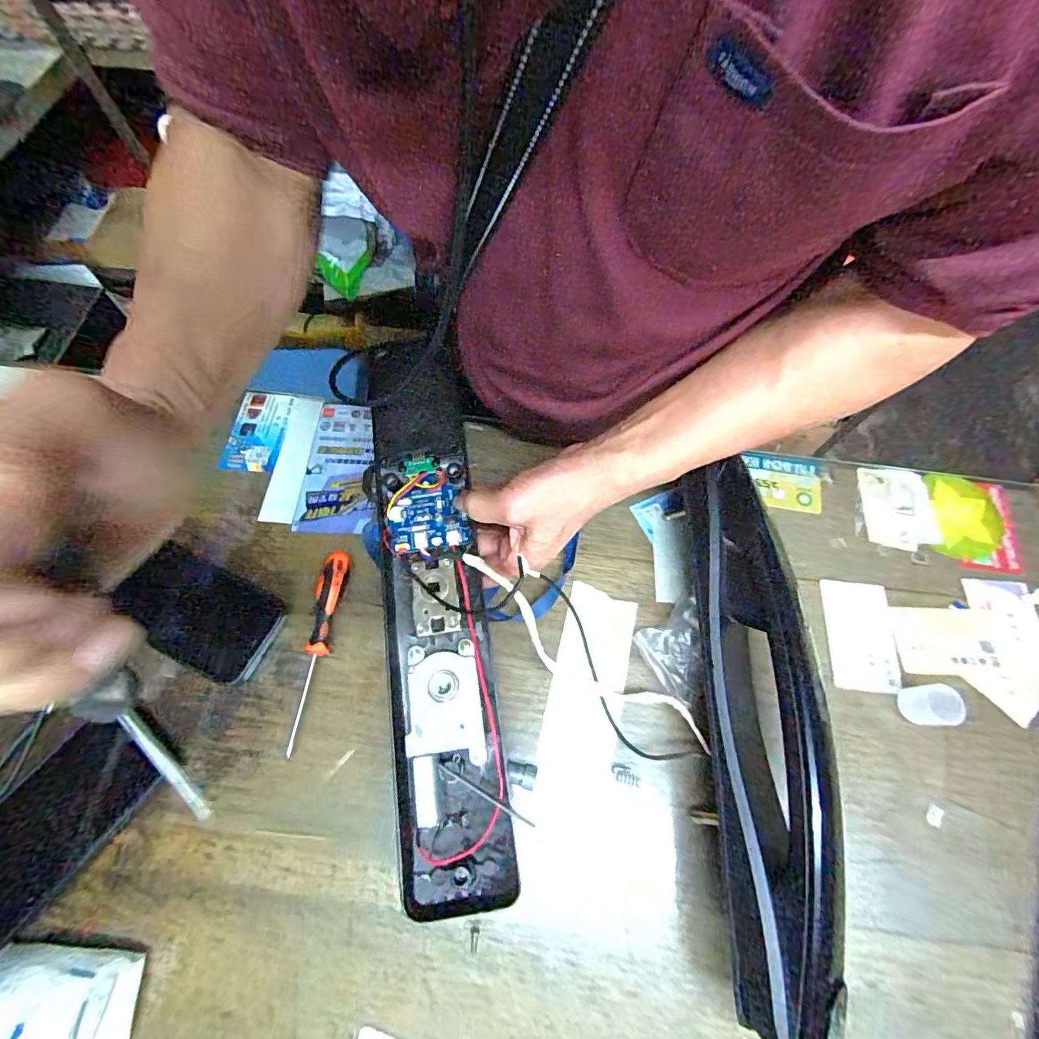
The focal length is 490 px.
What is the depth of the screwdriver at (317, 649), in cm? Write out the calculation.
Edges: (340, 550), (286, 760)
Real span parallel to the image plane ≈ 17.1 cm
Span in the image = √((340 − 286)² + (760 − 550)²) = 217 px
Distance = focal length × real span / span in the image = 490 × 17.1 / 217 = 38.6 cm
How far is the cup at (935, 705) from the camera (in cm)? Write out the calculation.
Edges: (896, 704), (965, 704)
Real span parallel to the image plane ≈ 5.3 cm
Span in the image = 965 − 896 = 69 px
Distance = focal length × real span / span in the image = 490 × 5.3 / 69 = 37.6 cm
